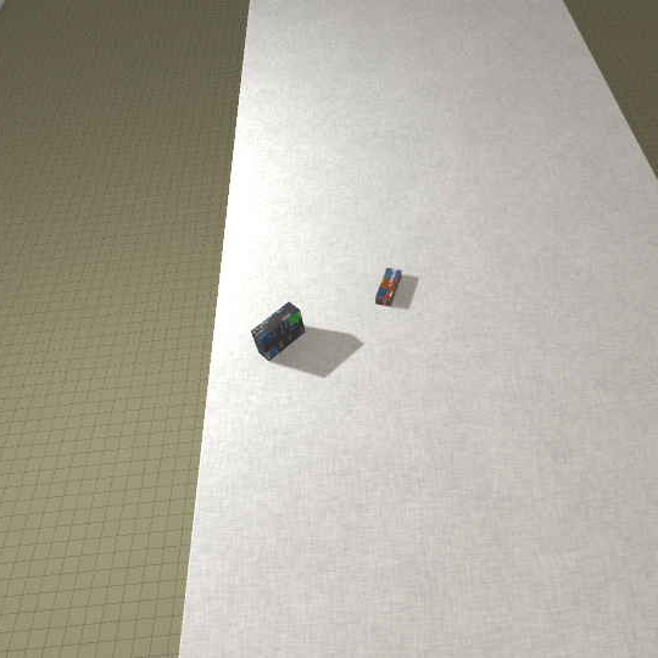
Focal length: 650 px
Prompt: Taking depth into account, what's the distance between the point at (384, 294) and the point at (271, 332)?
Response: 0.144 metres.

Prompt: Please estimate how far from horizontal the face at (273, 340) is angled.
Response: 90 deg.

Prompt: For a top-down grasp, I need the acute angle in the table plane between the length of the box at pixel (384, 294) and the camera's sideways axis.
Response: 71 deg.

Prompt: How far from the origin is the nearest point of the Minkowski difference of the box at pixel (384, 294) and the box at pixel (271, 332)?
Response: 0.089 metres.

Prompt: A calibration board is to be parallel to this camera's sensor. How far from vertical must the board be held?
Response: 51 deg.

